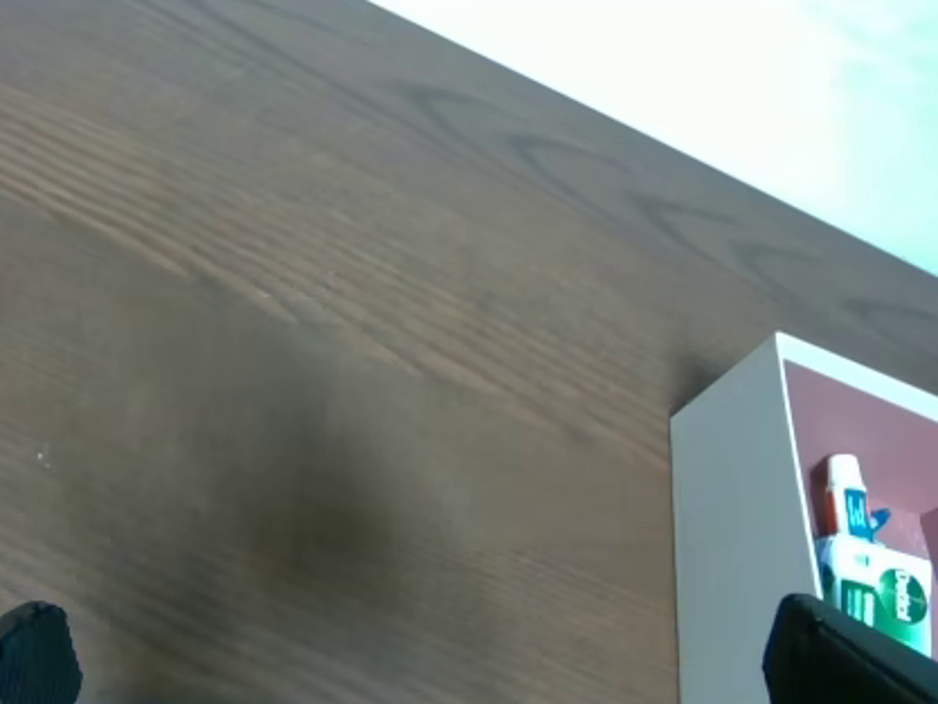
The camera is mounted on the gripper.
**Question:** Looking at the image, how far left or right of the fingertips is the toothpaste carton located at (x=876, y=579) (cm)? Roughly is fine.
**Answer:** The left/right displacement of the toothpaste carton located at (x=876, y=579) relative to the tool tip is 24 cm right.

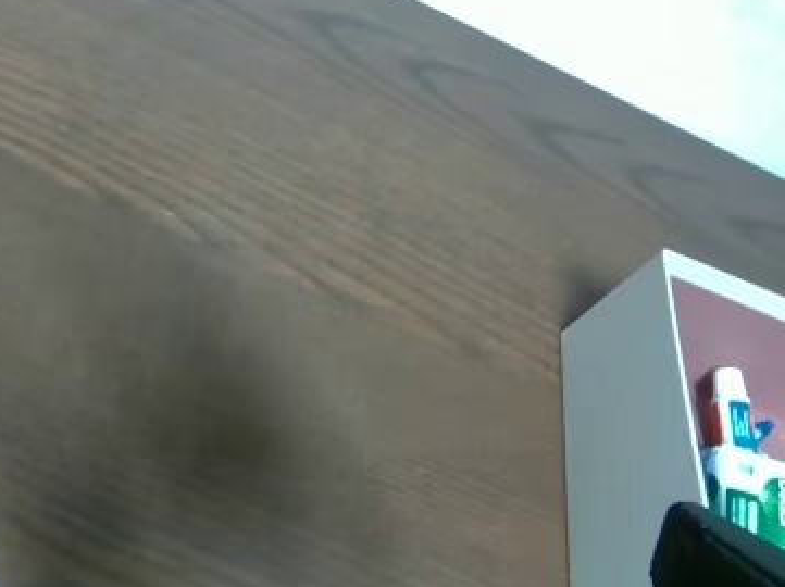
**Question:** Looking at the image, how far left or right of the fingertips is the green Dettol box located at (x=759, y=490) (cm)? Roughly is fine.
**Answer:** The left/right displacement of the green Dettol box located at (x=759, y=490) relative to the tool tip is 24 cm right.

